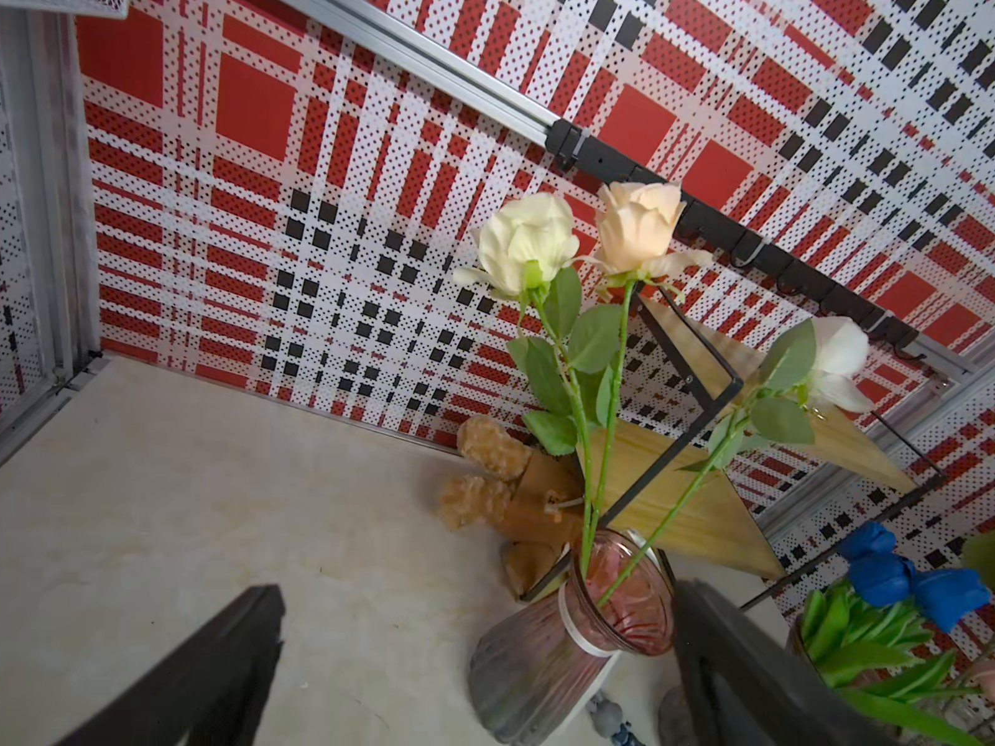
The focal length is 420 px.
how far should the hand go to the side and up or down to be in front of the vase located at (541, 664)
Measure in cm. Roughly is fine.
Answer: 6 right, 30 down
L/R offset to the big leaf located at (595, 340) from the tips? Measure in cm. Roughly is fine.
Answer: 7 right
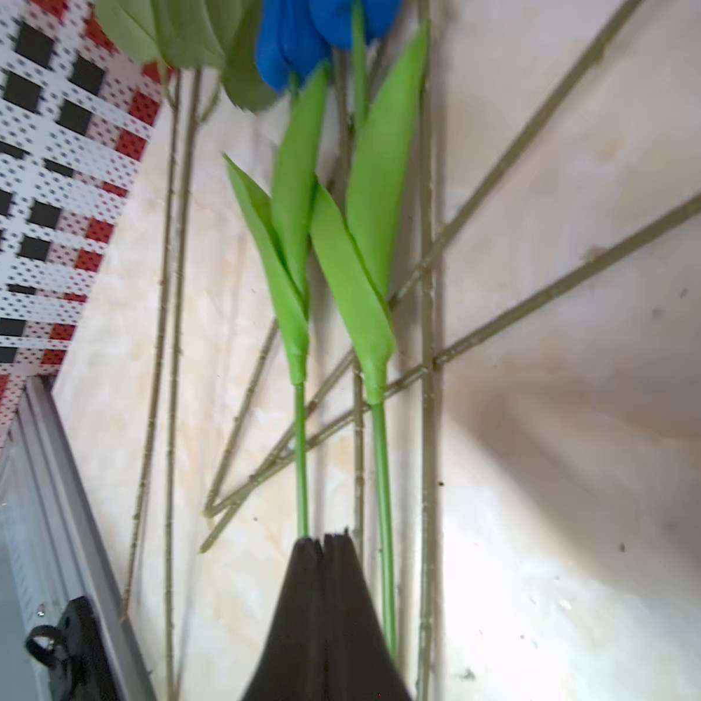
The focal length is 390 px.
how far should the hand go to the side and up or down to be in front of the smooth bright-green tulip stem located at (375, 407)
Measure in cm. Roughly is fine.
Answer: 2 right, 1 up
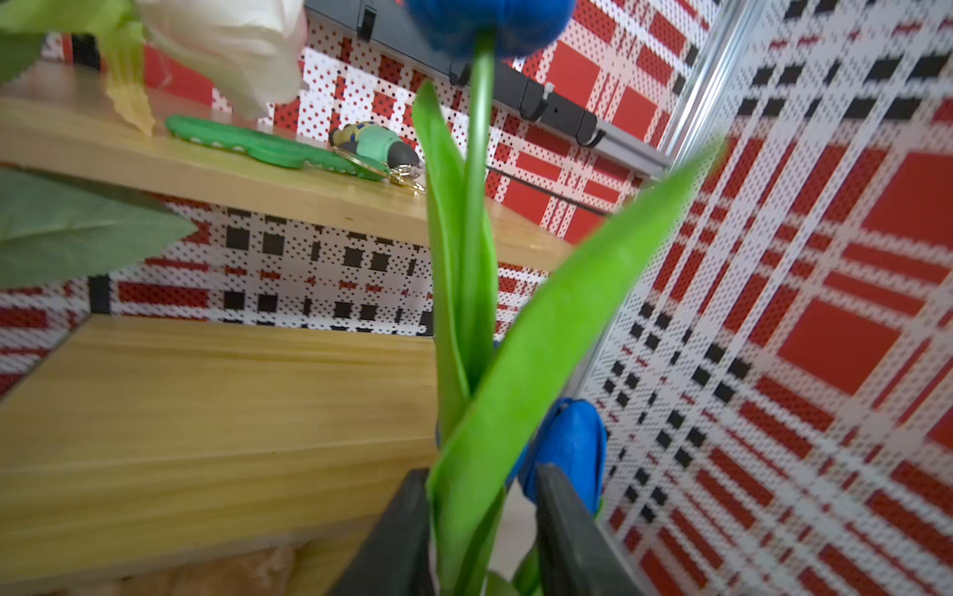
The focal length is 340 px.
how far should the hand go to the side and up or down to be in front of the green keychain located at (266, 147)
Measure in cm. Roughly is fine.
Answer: 9 left, 8 up
